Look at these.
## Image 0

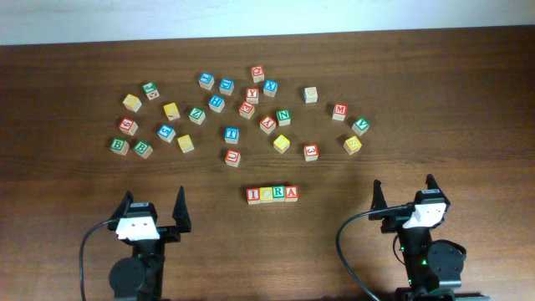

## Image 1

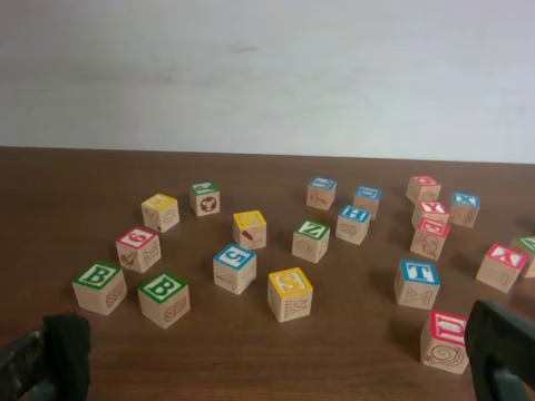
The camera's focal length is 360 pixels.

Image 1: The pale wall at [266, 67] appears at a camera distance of 0.552 m.
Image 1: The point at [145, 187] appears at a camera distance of 0.506 m.
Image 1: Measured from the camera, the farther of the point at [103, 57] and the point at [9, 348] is the point at [103, 57].
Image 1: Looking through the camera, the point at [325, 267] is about 0.371 m away.
